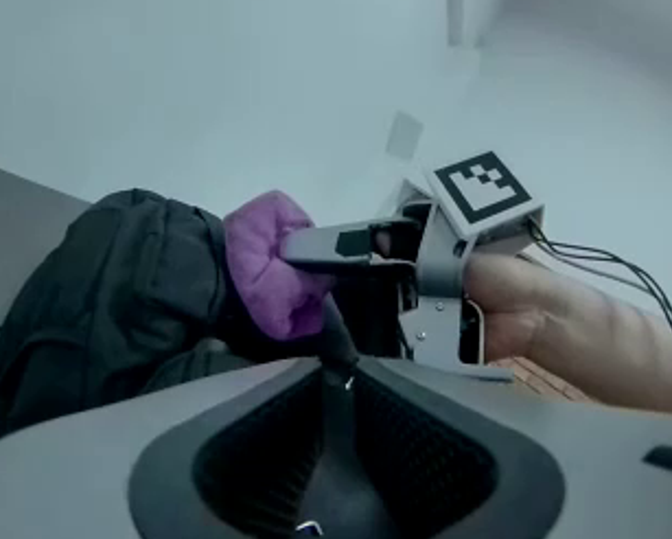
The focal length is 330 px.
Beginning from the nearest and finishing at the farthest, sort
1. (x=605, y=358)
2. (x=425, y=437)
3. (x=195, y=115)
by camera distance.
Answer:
(x=425, y=437)
(x=605, y=358)
(x=195, y=115)

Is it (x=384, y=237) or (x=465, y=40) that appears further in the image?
(x=465, y=40)

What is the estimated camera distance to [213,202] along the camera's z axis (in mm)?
894

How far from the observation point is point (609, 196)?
1.281 metres

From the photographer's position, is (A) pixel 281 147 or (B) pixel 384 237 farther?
(A) pixel 281 147

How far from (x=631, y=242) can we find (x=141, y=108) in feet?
6.277

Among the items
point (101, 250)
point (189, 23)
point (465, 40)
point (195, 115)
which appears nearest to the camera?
point (101, 250)

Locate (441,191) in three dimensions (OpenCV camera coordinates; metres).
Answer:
(0.071, -0.051, 0.213)

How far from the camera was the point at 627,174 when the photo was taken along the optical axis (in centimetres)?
125.2

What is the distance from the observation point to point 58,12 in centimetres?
31.2

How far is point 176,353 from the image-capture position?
0.696 ft

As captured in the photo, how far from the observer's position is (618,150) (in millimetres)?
1266

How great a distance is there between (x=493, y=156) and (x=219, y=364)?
0.238 m

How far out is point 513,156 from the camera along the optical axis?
56.12 inches

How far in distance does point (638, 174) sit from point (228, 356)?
1909 mm

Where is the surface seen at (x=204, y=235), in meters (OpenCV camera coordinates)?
(-0.111, -0.026, 0.269)

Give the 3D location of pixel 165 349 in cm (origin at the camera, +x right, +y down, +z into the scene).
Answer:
(-11.2, 5.6, 20.9)

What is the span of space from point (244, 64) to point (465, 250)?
714 mm

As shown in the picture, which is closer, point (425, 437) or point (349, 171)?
point (425, 437)

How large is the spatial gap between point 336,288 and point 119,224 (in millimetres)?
194

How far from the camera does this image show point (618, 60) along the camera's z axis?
1.249 m

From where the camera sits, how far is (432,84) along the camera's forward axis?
1390 mm

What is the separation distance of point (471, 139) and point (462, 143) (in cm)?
5.2
